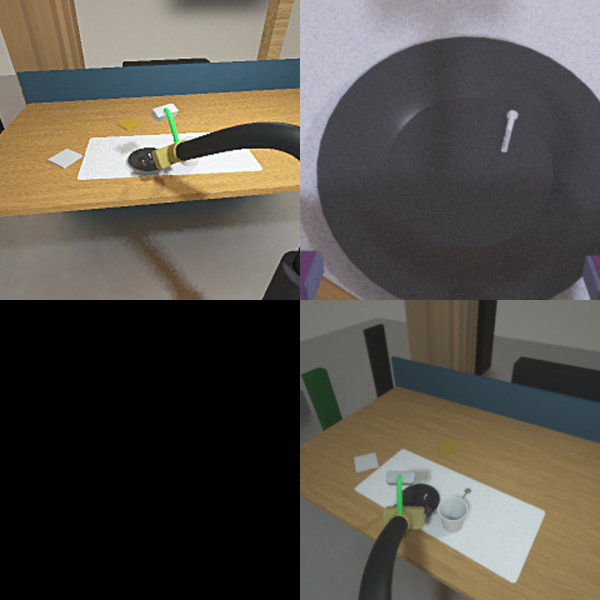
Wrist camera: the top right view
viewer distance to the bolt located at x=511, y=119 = 25.3 centimetres
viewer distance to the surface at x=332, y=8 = 29.7 centimetres
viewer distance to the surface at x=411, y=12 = 29.7 centimetres
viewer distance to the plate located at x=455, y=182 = 24.0 centimetres
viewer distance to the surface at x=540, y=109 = 25.6 centimetres
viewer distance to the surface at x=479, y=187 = 23.9 centimetres
